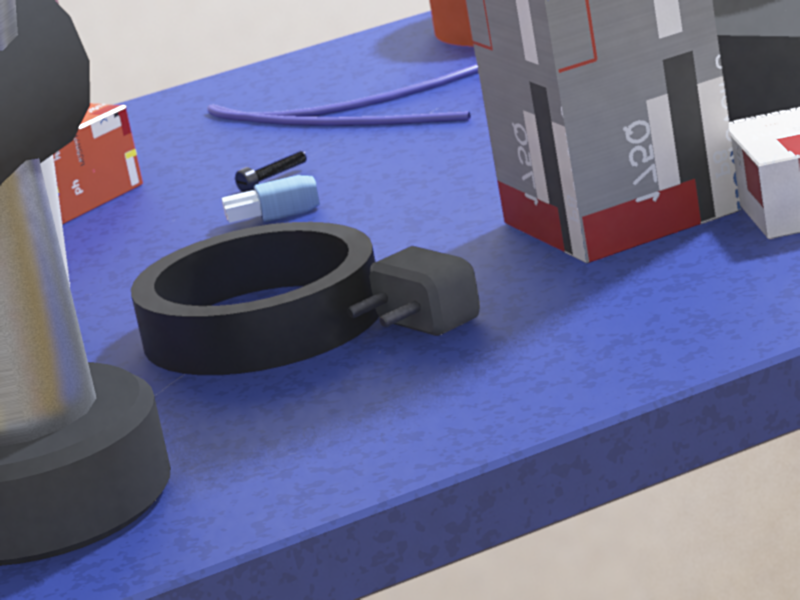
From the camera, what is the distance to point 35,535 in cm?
79.7

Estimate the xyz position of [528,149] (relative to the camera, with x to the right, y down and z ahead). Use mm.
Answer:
(50, -59, 980)

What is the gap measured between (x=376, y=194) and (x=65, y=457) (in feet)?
1.064

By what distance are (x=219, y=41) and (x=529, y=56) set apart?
2.186 feet

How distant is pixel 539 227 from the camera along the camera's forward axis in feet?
3.259

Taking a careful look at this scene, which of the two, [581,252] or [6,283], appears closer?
[6,283]

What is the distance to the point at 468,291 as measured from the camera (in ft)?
3.023

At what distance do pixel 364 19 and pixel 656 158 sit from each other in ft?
2.272

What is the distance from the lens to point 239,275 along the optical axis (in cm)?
99.7

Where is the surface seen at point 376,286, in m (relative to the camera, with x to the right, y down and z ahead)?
(-0.009, -0.005, 0.937)

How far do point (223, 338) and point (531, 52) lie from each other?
0.161 meters

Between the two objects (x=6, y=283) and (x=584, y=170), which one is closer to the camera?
(x=6, y=283)

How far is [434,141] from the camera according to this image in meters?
1.145

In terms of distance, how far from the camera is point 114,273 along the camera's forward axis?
1.052 m

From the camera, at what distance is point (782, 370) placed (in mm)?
852

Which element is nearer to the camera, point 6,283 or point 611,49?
point 6,283

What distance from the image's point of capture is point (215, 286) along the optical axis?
99.4 centimetres
